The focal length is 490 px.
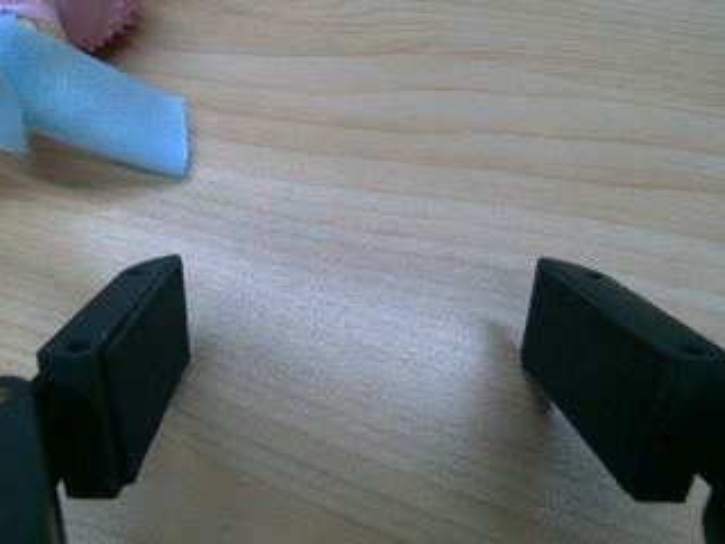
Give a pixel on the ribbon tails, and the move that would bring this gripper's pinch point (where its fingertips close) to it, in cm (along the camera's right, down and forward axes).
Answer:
(64, 103), offset (-6.5, -4.5, -0.8)

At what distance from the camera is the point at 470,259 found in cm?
11.9

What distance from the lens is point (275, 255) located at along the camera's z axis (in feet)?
0.38

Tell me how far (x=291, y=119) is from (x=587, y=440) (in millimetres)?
104

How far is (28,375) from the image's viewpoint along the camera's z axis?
9.5 centimetres

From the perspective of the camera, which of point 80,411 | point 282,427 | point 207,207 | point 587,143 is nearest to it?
point 80,411

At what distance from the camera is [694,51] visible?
0.16 m

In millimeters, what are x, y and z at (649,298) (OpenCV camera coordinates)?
(65, 6, 119)

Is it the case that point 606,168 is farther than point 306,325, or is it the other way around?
point 606,168

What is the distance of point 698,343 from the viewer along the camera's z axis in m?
0.07

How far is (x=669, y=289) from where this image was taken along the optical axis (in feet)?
0.39

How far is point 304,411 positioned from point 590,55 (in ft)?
0.45

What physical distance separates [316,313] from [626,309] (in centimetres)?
5.9

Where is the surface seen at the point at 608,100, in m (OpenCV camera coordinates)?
(0.070, -0.049, 0.148)

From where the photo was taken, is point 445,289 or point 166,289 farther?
point 445,289

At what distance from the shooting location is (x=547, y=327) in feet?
0.29

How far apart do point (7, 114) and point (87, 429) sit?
5.9 cm

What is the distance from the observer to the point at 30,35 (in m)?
0.10
